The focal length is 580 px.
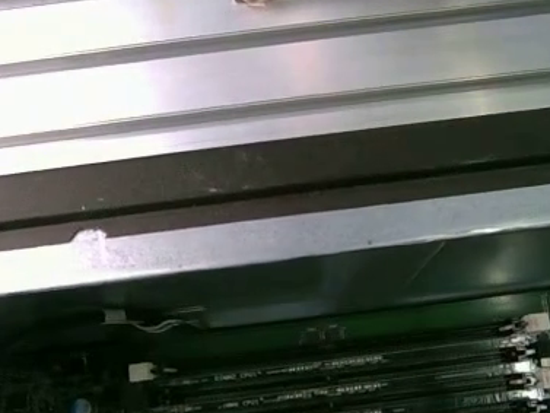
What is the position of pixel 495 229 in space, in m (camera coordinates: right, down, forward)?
(0.033, 0.004, 0.085)

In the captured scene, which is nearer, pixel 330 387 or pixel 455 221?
pixel 455 221

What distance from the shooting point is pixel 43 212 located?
88 millimetres

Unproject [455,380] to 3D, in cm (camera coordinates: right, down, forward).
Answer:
(7.1, 6.8, 21.8)

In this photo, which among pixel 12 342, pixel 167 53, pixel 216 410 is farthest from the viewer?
pixel 167 53

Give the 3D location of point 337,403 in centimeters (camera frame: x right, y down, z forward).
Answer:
(2.4, 7.7, 21.9)

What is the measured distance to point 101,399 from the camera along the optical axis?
22.6cm

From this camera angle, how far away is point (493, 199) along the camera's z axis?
86mm

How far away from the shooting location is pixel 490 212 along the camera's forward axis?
8.6cm

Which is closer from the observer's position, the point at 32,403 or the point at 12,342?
the point at 12,342

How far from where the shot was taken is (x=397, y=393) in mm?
219

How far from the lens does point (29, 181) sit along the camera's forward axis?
0.09 metres

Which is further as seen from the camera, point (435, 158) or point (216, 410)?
point (216, 410)

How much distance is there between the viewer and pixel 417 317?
0.23 meters

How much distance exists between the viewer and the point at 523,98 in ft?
0.89

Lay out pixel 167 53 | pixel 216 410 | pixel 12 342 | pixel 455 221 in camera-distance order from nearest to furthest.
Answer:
pixel 455 221
pixel 12 342
pixel 216 410
pixel 167 53

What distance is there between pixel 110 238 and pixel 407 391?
0.17m

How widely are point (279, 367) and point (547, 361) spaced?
0.10 m

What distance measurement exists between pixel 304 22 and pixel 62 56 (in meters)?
0.12

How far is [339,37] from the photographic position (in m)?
0.29

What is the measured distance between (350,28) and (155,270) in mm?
236

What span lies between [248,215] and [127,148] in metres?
0.20
